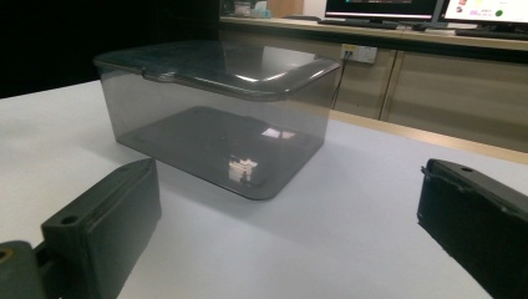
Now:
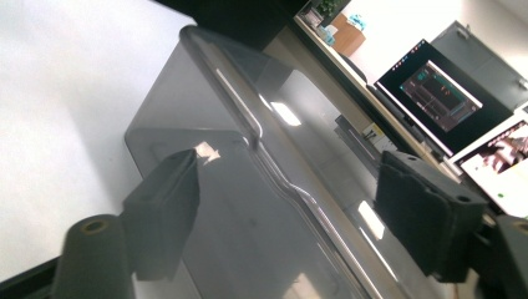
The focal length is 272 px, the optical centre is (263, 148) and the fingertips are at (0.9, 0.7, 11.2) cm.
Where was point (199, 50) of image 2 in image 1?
[102, 64]
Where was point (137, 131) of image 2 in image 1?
[123, 135]
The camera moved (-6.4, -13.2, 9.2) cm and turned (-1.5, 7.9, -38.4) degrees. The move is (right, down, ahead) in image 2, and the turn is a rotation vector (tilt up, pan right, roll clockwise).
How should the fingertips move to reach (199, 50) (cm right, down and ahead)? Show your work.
Match in image 1: (102, 64)
Lens distortion: small
Corrected for the turn = (102, 64) rotated by (1.5, -7.9, 38.4) degrees = (148, -53)
Disparity in y = -53 - 50 = -103 px
Pixels from centre = -53 - 148 = -201 px
Depth = (focal length × move down - pixels from centre × move ahead) / disparity = (272 × (-13.2) - (-201) × 9.2) / (-103) = (-3590.4 - (-1849.2)) / (-103) = -1741.2 / (-103) = 16.9 cm
Right of the camera = (x - centre x) × depth / focal length = (199 - 263) × 16.9 / 272 = -4.0 cm
Down from the camera = (y - centre y) × depth / focal length = (50 - 148) × 16.9 / 272 = -6.1 cm
From the fingertips = (right, down, depth) - fingertips = (-4.0, -6.1, 16.9) - (0.9, 0.7, 11.2) = (-4.9, -6.8, 5.7) cm
Between the fingers? no
